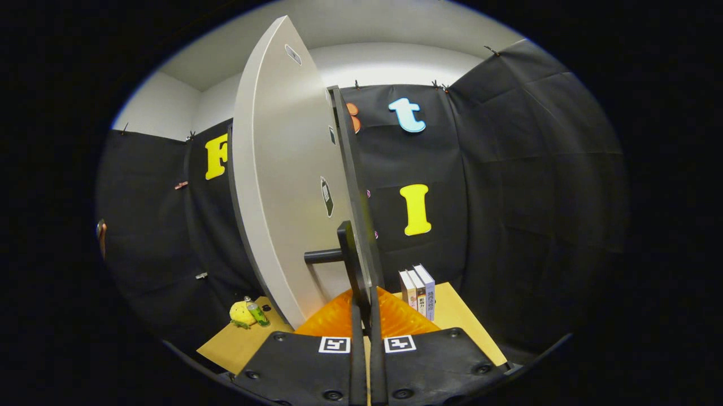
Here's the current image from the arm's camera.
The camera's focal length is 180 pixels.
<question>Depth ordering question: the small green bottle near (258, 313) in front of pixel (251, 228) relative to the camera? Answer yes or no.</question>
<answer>No.</answer>
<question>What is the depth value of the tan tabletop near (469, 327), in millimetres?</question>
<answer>446 millimetres.</answer>
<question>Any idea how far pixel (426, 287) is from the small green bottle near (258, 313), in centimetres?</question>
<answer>70.7 centimetres.</answer>
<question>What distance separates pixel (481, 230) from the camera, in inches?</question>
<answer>33.5 inches.</answer>
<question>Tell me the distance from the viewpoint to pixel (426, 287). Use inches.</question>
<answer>20.0 inches.</answer>
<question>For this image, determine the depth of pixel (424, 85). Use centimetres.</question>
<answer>83.5 centimetres.</answer>
